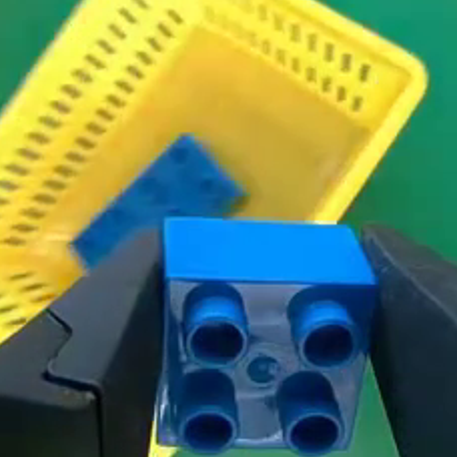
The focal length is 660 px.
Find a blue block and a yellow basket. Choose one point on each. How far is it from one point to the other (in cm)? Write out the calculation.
Blue block: at (261, 337), depth ≈ 9.6 cm
Yellow basket: at (159, 157), depth ≈ 25.0 cm
Offset in the image plane ≈ 3.8 cm
Depth offset = 25.0 − 9.6 = 15.4 cm
Total distance = √(offset in the image plane² + depth offset²) = √(3.8² + 15.4²) = 15.9 cm
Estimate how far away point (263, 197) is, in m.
0.26
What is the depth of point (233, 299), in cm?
9.4
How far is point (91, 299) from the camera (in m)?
0.08
